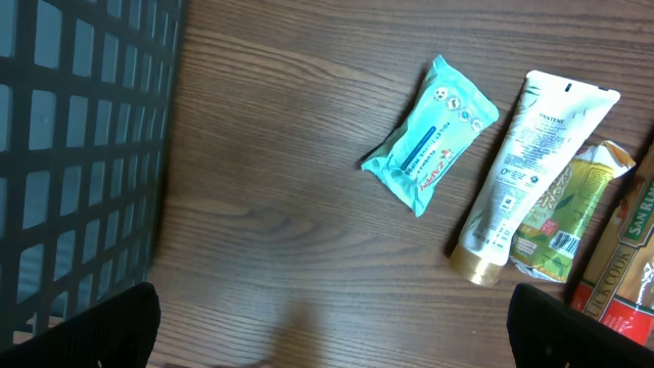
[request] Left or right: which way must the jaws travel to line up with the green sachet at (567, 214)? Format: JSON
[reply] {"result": "right"}
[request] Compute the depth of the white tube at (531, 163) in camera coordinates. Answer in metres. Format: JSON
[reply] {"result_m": 0.30}
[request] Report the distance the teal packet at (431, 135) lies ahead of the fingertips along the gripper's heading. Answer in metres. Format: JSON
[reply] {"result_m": 0.22}
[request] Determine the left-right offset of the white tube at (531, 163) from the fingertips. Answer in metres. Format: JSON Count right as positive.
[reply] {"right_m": 0.19}
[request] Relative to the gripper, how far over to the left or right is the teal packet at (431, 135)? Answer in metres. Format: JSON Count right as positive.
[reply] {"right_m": 0.09}
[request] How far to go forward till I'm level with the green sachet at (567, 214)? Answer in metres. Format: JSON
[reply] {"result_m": 0.19}
